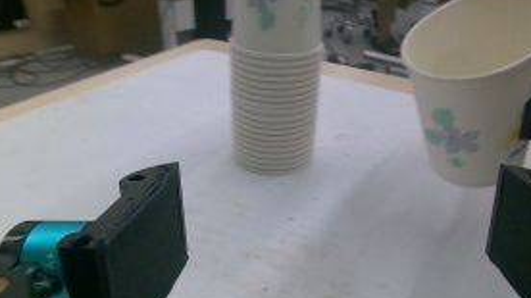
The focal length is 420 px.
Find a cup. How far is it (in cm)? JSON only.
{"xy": [480, 47], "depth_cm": 21.8}
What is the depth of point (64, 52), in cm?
246.6
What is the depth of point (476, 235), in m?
0.30
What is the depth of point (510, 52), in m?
0.21
